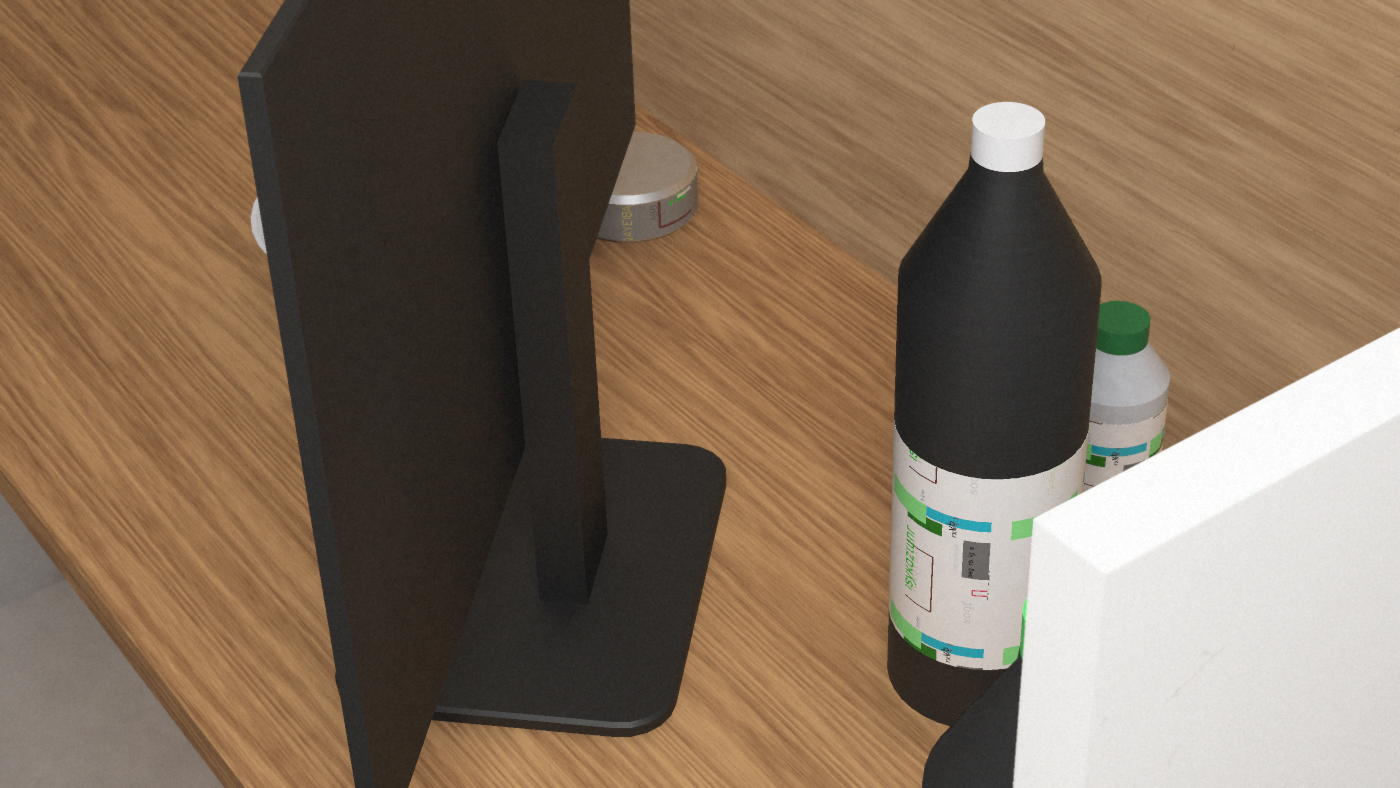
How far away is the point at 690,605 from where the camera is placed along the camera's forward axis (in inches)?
46.86

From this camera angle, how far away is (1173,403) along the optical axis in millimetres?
1622

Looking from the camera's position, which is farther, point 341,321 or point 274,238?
point 341,321

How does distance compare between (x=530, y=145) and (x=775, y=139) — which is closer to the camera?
(x=530, y=145)

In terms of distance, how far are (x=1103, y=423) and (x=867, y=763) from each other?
0.223 metres

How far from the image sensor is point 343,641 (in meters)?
0.868

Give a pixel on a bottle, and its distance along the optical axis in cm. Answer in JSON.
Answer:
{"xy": [984, 411], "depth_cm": 101.4}

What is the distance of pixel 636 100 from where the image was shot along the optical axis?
209.5 cm

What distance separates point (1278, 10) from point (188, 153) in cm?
71.2

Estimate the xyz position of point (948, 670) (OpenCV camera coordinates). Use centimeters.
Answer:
(11.7, 13.0, 111.0)

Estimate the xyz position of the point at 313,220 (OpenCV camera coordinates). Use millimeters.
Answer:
(-129, -58, 786)

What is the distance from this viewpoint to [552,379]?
43.67 inches

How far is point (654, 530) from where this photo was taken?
4.061 ft

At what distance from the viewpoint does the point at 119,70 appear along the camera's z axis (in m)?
1.671

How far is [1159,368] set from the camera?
1206mm

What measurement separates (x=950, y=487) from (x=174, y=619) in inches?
16.54

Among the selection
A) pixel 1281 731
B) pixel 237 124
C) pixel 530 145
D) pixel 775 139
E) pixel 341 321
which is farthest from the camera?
pixel 775 139

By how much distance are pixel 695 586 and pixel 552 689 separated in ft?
0.330
